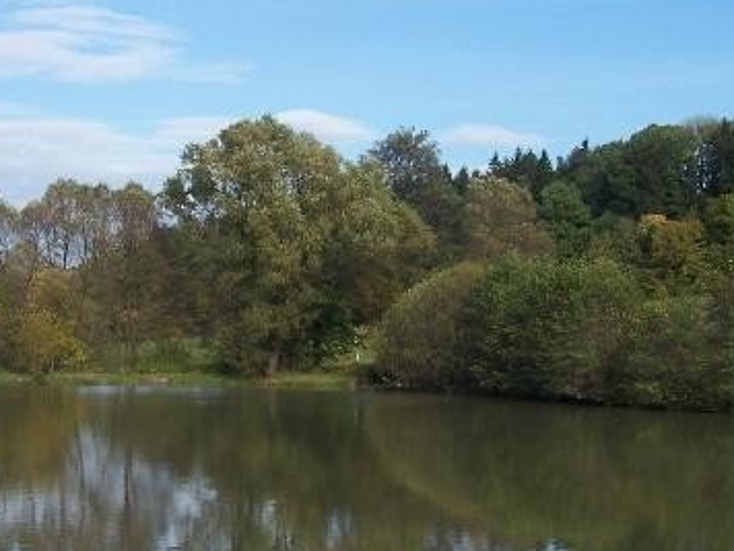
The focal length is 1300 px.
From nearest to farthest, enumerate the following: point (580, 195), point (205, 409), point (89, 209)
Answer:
1. point (205, 409)
2. point (89, 209)
3. point (580, 195)

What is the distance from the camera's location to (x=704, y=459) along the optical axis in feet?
79.6

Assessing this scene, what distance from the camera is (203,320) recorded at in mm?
54569

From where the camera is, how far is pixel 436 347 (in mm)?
44720

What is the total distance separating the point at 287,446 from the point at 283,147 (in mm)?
24464

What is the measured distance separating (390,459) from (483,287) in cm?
1897

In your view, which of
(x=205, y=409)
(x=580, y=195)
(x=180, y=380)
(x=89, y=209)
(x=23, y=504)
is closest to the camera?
(x=23, y=504)

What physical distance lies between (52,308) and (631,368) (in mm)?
26921

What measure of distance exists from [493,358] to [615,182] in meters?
33.9

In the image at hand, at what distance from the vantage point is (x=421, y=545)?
15233mm

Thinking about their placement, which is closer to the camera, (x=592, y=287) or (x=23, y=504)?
(x=23, y=504)

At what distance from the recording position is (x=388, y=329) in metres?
46.3

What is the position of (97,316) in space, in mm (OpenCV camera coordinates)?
(-11416, 1744, 54371)

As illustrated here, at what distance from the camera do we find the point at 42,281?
177 ft

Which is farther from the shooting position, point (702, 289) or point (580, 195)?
point (580, 195)

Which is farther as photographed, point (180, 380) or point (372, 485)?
point (180, 380)

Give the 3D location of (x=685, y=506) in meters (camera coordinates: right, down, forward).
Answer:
(4.44, 3.24, 18.52)

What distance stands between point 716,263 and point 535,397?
1044cm

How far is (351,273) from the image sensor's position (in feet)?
166

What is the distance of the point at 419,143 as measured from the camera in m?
75.8

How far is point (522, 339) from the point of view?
133 ft

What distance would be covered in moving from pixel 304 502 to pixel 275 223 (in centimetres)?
2979

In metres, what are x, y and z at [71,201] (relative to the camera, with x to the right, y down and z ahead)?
(-13.81, -3.48, 59.88)
